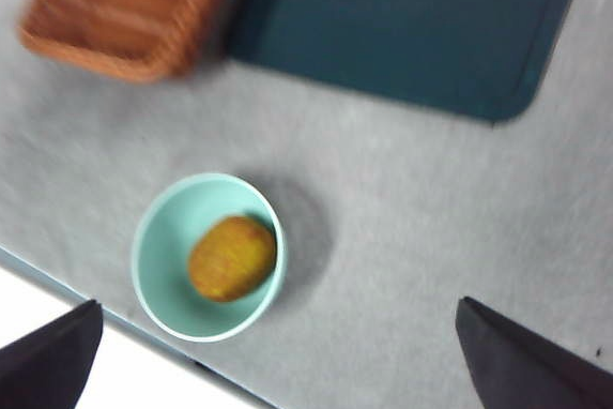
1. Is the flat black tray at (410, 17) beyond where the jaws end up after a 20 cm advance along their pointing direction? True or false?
true
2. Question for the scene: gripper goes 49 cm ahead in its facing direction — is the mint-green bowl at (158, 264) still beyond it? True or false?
false
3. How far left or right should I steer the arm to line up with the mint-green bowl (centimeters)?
left by 9.5 cm
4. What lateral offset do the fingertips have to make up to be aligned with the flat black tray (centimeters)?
right by 10.5 cm
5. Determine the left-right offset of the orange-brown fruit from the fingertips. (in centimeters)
left by 3.4 cm
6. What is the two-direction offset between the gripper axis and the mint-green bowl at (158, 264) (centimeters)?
left by 9.5 cm, down by 11.3 cm
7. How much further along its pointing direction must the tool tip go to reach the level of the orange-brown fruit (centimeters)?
20.5 cm
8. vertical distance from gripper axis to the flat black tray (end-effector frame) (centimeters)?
up by 6.6 cm
